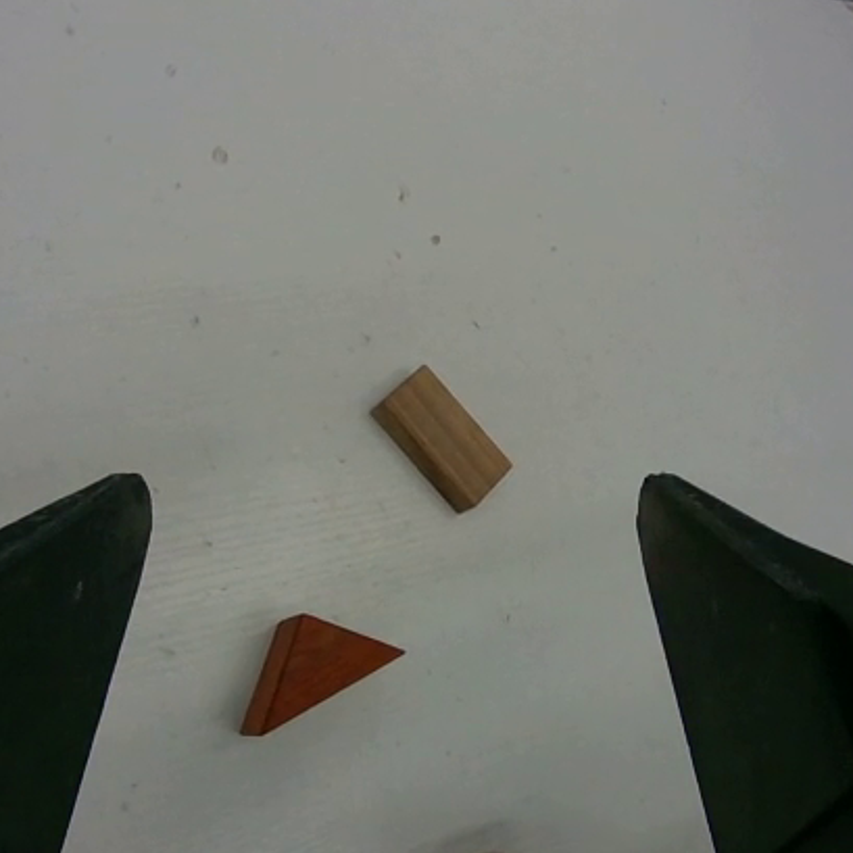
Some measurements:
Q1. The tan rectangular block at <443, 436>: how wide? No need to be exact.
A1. I'd put it at 3 cm.

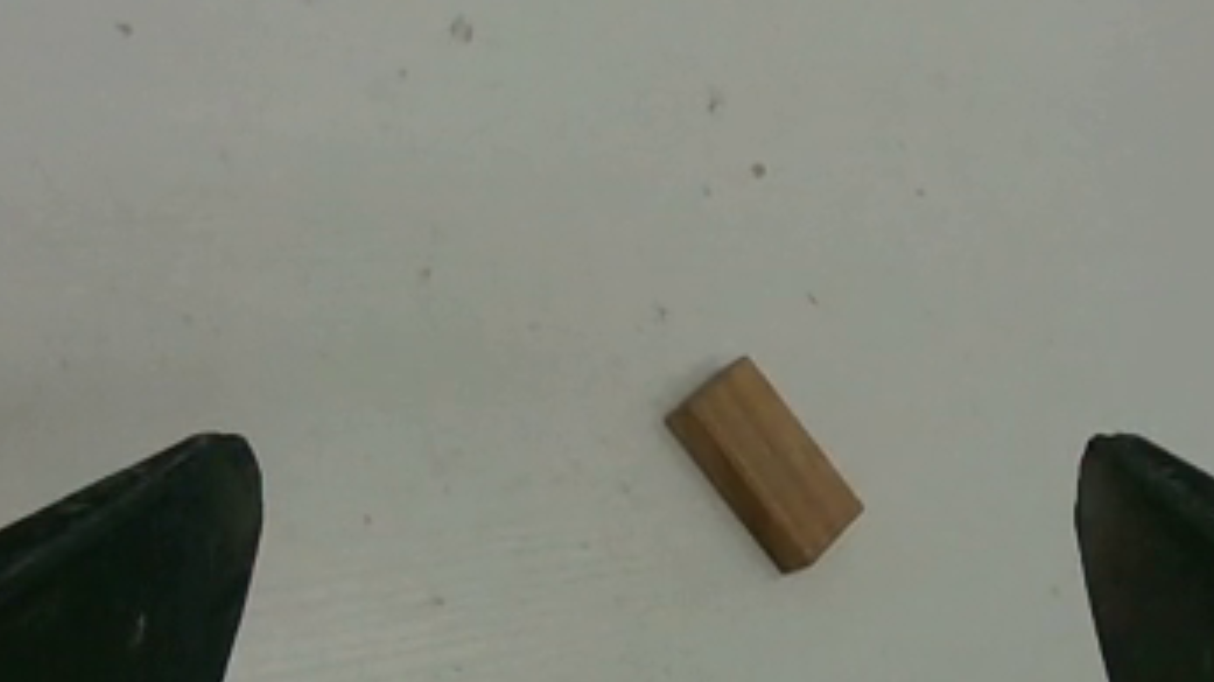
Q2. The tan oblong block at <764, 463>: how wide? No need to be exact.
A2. I'd put it at 3 cm.

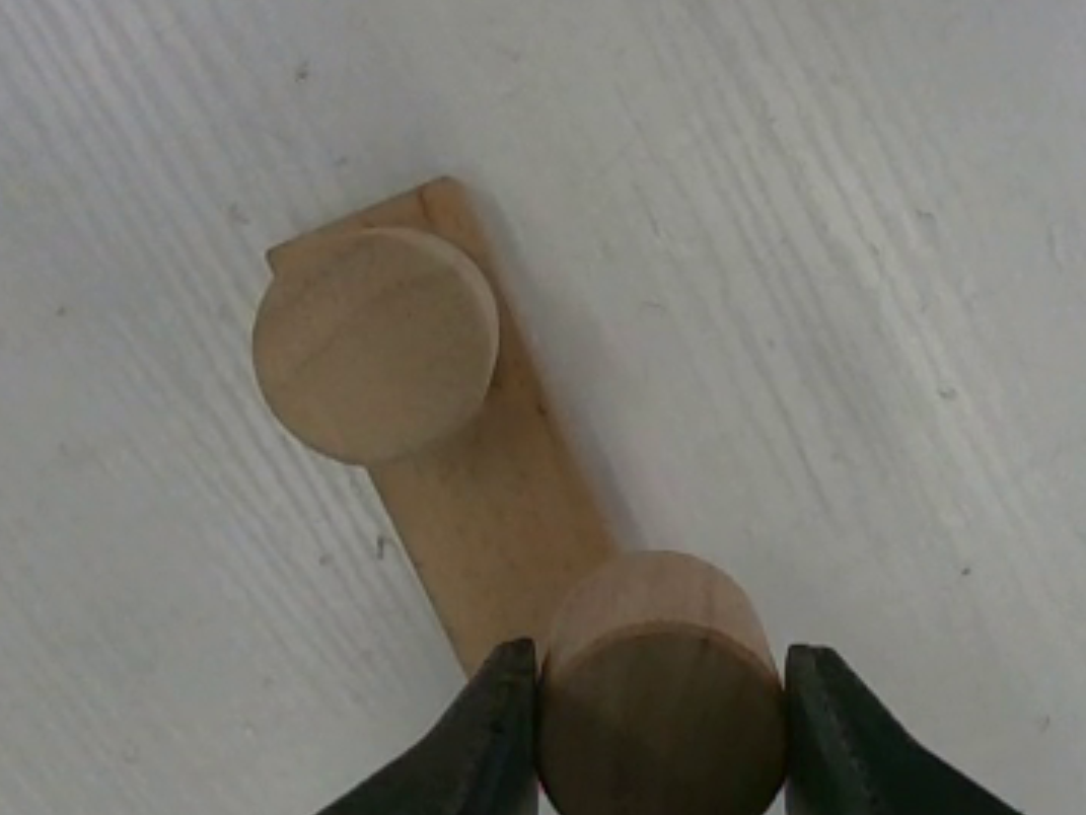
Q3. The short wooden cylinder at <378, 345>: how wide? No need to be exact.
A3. I'd put it at 3 cm.

